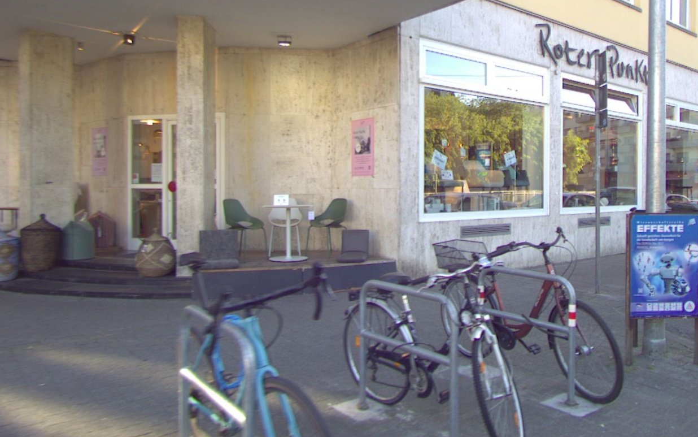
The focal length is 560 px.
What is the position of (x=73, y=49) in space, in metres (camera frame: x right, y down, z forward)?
(-4.63, -2.76, 9.79)

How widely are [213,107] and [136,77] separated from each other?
1.57 metres

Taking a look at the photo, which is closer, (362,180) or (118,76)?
(362,180)

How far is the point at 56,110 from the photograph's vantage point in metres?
8.69

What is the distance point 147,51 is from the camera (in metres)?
9.57

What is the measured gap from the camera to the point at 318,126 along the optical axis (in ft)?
30.2

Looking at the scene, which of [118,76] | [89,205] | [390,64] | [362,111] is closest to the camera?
[390,64]

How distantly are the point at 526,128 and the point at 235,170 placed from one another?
17.5 feet

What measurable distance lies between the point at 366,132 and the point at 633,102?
7.26 metres

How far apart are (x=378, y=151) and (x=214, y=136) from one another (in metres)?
2.34

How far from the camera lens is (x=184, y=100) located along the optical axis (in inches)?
298

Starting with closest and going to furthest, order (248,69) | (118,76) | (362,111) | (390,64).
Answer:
(390,64)
(362,111)
(248,69)
(118,76)

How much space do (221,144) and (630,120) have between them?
8.99 metres

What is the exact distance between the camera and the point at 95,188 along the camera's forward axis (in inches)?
417

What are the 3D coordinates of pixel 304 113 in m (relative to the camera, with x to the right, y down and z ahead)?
(-0.71, -1.65, 9.18)

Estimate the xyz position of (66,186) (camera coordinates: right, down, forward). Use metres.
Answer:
(-5.07, -0.57, 10.62)

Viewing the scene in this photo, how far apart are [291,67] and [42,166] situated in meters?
3.91

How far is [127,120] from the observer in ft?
32.1

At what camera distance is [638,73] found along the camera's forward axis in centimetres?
1173

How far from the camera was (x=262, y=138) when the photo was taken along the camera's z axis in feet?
30.1

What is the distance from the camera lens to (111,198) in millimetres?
10177

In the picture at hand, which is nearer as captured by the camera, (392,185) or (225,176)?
(392,185)
